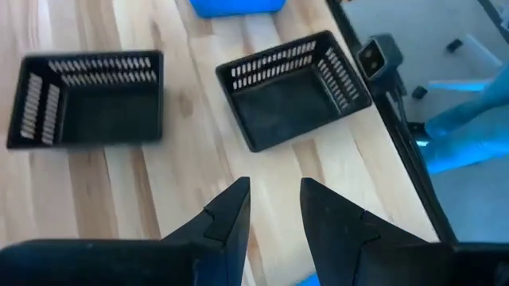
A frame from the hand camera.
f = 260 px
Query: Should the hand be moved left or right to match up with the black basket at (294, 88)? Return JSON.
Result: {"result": "right"}
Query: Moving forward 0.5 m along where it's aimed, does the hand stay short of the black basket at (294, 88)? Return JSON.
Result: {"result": false}
